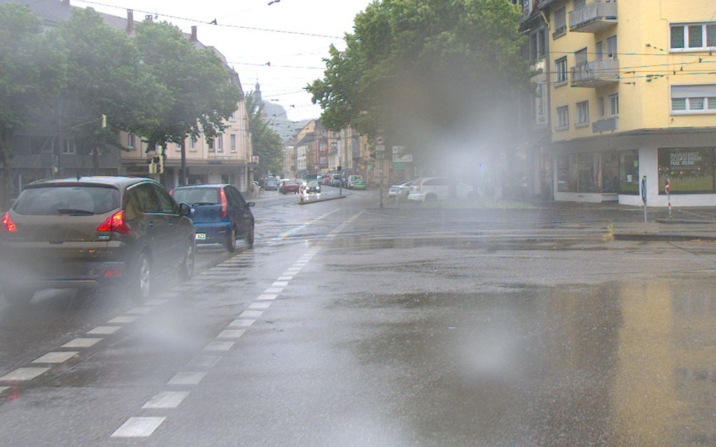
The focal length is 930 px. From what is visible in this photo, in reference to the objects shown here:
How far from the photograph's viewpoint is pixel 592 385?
7.12 meters

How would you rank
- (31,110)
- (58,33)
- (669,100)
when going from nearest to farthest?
1. (669,100)
2. (31,110)
3. (58,33)

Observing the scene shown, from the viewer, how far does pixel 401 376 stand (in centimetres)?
765

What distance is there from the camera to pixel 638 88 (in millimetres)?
42965

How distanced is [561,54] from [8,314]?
46.8m

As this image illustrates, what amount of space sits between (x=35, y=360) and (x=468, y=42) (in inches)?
1646

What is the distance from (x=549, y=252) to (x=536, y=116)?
39288mm

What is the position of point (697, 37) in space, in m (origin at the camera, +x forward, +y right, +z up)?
(42.05, 15.76, 8.25)

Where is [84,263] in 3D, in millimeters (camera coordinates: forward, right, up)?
(11186, -3220, -443)

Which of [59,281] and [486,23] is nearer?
[59,281]

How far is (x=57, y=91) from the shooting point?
65.8 m

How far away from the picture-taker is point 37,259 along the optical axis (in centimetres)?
1114

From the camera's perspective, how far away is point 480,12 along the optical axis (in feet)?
157

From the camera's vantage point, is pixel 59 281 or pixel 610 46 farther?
pixel 610 46

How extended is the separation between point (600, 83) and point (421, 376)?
40719 mm

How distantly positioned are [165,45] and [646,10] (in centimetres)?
4706

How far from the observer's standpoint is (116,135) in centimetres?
7657

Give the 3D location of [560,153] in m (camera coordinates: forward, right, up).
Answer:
(54.89, 12.11, 4.01)

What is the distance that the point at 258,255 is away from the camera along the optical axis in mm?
20099

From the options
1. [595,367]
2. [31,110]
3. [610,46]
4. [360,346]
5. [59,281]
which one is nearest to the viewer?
[595,367]

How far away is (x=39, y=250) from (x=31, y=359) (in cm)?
120

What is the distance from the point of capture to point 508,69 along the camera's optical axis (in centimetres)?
5093

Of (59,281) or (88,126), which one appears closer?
(59,281)
